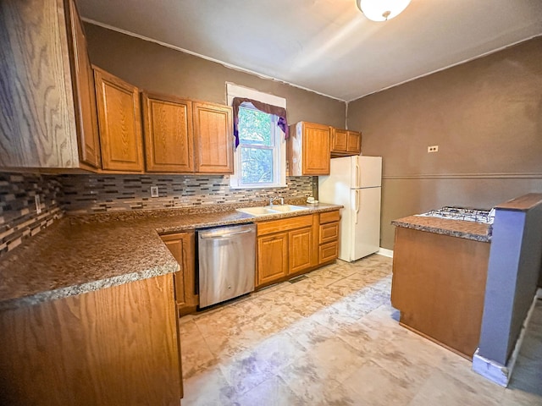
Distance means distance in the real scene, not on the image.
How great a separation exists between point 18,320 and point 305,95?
149 inches

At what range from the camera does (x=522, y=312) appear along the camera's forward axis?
1749mm

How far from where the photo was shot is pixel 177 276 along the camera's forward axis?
2031 mm

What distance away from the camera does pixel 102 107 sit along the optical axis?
1676mm

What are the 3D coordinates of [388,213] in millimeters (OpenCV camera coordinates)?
(1941, 175, 3639)

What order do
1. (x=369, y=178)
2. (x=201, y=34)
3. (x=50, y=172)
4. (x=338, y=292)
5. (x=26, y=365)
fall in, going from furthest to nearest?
(x=369, y=178), (x=338, y=292), (x=201, y=34), (x=50, y=172), (x=26, y=365)

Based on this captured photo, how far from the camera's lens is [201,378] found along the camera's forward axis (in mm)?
1481

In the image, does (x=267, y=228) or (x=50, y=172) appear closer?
(x=50, y=172)

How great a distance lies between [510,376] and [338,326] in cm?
110

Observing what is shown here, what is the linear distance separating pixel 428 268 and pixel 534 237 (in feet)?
2.55

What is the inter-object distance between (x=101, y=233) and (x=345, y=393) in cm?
202

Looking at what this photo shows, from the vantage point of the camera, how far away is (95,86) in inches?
63.4

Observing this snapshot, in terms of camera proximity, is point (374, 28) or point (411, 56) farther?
point (411, 56)

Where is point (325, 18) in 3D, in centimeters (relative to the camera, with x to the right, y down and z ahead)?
(48, -163, 194)

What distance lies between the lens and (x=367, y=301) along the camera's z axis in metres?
2.36

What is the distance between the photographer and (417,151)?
3.24 metres

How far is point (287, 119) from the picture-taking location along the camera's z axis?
3.38 metres

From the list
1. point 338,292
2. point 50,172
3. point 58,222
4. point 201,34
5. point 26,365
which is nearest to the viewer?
point 26,365

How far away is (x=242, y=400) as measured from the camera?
4.37 ft

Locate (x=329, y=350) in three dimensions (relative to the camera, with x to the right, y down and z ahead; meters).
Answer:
(0.46, 1.14, 1.70)

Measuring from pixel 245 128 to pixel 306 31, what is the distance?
4.30ft

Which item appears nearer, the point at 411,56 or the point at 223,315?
the point at 223,315

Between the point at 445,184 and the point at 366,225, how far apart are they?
1.16 metres
